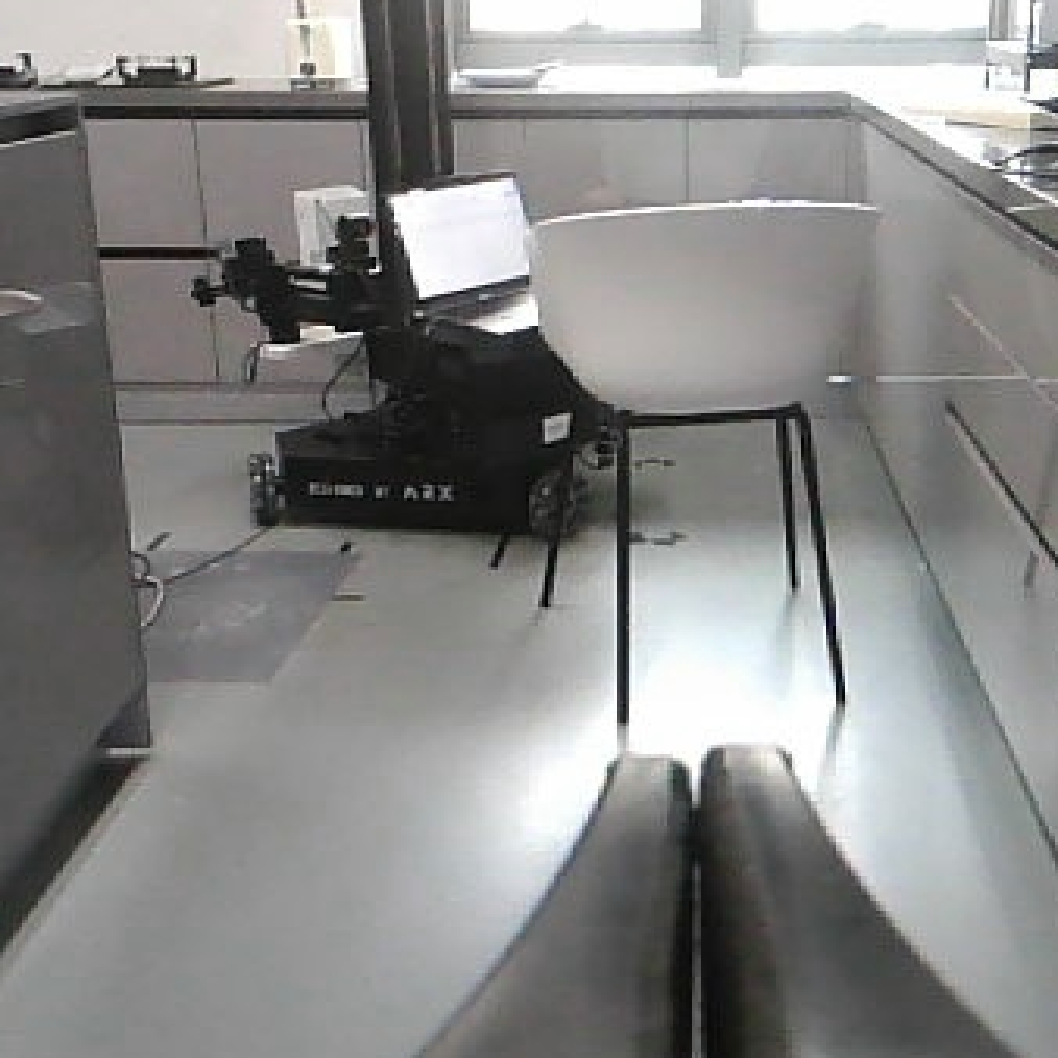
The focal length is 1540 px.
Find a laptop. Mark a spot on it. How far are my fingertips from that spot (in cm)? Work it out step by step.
Where the fingertips would meet: at (692, 845), depth: about 12.0 cm
Laptop: at (464, 230), depth: about 314.1 cm
Ahead = object depth - fingertip depth = 314.1 - 12.0 = 302.1 cm
Right of the fingertips: about -45.6 cm
Down from the fingertips: about -49.8 cm
Distance = sqrt(ahead^2 + right^2 + down^2) = sqrt(302.1^2 + (-45.6)^2 + (-49.8)^2) = 309.6 cm
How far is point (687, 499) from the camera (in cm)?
340.7
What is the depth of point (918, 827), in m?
2.013
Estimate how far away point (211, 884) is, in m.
1.867
